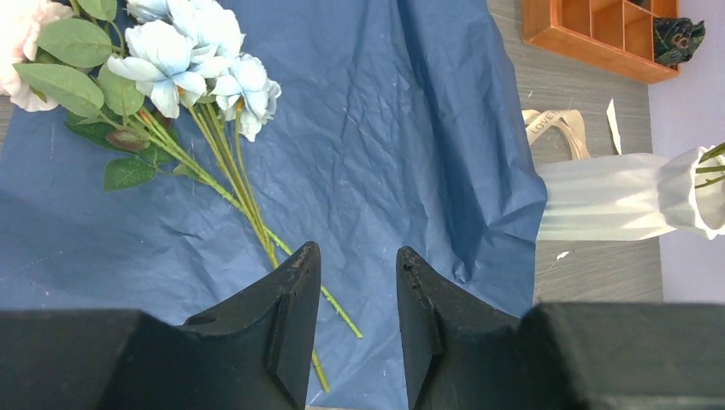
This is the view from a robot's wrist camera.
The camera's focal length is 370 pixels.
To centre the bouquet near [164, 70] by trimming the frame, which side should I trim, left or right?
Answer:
Right.
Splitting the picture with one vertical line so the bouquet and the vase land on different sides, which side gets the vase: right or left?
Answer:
Right.
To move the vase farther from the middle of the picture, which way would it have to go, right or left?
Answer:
Right.
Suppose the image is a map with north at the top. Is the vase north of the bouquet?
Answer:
No.
